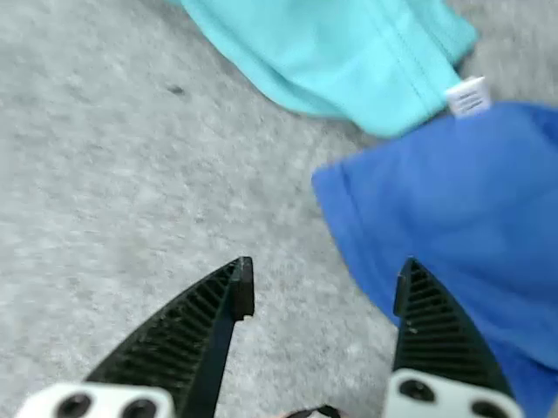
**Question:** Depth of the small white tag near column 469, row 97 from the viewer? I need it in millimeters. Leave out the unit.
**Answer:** 180

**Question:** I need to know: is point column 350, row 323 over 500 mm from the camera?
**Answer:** No

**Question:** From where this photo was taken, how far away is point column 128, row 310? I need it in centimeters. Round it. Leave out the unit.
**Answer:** 22

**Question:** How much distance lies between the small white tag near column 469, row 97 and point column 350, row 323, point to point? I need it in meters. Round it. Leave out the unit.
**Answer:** 0.12

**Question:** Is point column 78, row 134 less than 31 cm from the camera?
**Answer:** Yes

